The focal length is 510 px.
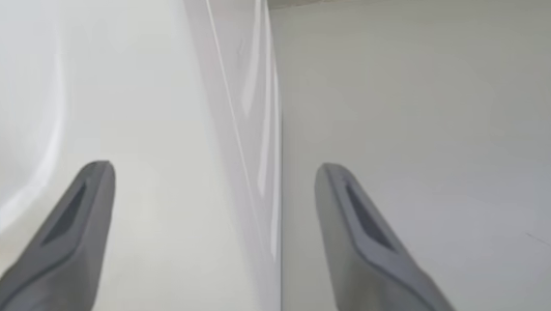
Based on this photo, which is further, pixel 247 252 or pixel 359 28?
pixel 359 28

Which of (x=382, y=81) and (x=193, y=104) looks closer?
(x=193, y=104)

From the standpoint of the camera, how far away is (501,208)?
651 mm

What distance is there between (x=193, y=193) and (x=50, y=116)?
0.335ft

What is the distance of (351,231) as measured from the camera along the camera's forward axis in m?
0.090

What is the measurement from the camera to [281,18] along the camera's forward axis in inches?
41.83

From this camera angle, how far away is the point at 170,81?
0.872ft

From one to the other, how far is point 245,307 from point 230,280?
41mm

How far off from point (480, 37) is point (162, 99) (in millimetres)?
781

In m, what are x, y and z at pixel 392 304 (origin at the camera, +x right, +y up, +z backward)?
(0.016, -0.022, -0.078)

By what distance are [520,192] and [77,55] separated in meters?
0.579

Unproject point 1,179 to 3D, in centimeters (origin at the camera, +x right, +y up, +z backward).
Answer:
(-19.8, -1.8, -34.4)

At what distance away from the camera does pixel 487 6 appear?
0.992 metres

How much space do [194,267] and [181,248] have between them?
25 mm

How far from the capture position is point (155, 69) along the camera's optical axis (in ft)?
0.856

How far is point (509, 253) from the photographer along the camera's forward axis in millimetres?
605

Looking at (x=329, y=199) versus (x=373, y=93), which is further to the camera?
(x=373, y=93)

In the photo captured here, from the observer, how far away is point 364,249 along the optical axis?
86mm

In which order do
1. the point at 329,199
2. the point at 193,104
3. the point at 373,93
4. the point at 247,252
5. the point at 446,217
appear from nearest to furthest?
the point at 329,199, the point at 193,104, the point at 247,252, the point at 446,217, the point at 373,93

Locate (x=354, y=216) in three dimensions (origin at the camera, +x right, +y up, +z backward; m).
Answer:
(0.014, -0.011, -0.095)

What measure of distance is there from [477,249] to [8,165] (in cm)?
50.5

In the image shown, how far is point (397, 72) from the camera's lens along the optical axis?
0.878 meters

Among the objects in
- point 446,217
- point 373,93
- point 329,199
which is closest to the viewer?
point 329,199
